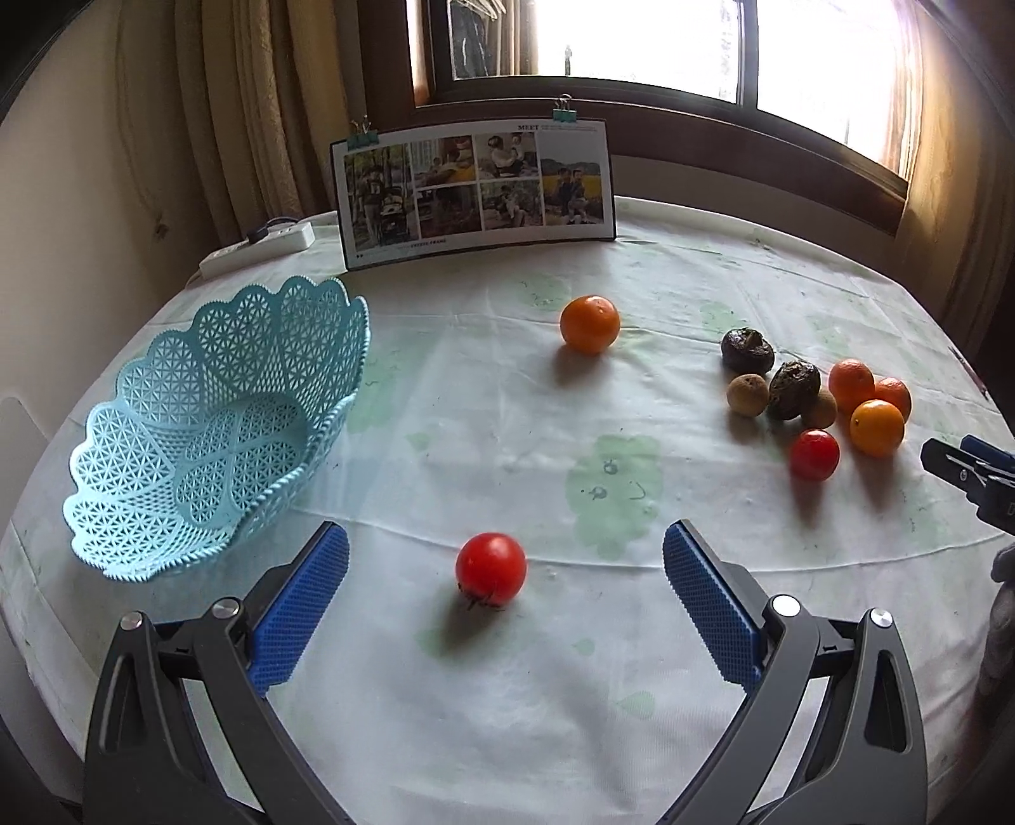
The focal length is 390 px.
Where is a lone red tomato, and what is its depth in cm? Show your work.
Location: (490, 568)
Edges: (457, 555), (525, 581)
Span in the image = √((525 - 457)² + (581 - 555)²) = 73 px
Physical span ≈ 2.6 cm
Depth = focal length × physical span / span in the image = 390 × 2.6 / 73 = 13.9 cm
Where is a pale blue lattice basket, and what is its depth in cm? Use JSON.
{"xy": [210, 432], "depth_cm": 20.6}
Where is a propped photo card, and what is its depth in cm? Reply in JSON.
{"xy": [476, 191], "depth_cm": 35.2}
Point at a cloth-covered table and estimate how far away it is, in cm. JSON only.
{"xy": [508, 394], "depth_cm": 22.3}
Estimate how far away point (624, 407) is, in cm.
21.2
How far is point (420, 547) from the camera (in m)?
0.159
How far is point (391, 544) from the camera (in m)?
0.160
